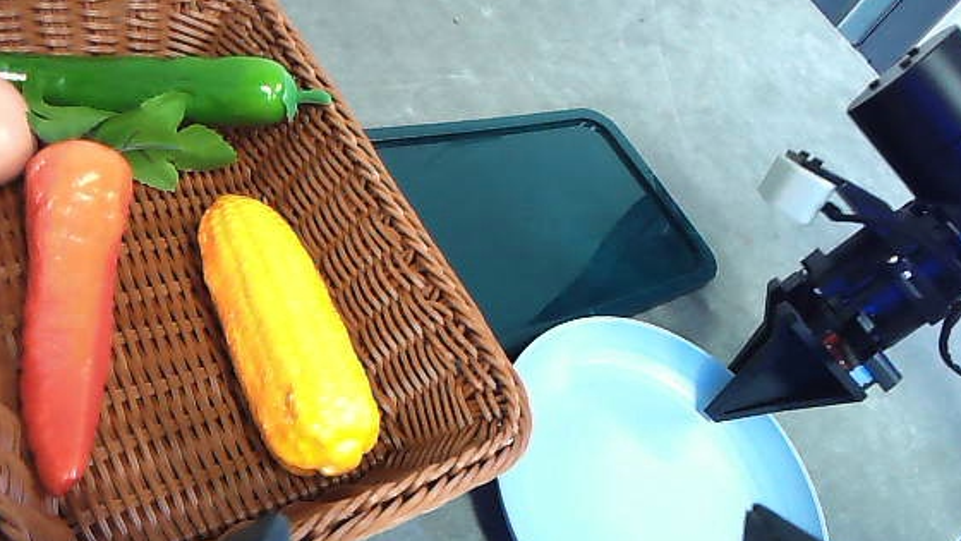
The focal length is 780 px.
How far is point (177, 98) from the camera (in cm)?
34.2
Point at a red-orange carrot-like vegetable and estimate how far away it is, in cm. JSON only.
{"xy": [69, 308], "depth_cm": 28.3}
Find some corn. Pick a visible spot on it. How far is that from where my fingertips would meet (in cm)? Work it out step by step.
Where the fingertips would meet: at (525, 530), depth ≈ 12.3 cm
Corn: at (287, 332), depth ≈ 30.4 cm
Ahead = object depth − fingertip depth = 30.4 − 12.3 = 18.1 cm
Right of the fingertips ≈ -9.1 cm
Down from the fingertips ≈ -3.4 cm
Total distance = √(ahead² + right² + down²) = √(18.1² + (-9.1)² + (-3.4)²) = 20.5 cm
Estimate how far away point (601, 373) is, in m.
0.447
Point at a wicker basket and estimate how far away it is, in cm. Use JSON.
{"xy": [455, 443], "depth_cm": 31.9}
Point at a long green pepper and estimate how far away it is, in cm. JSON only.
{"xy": [131, 85], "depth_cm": 34.4}
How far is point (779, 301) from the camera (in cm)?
44.2
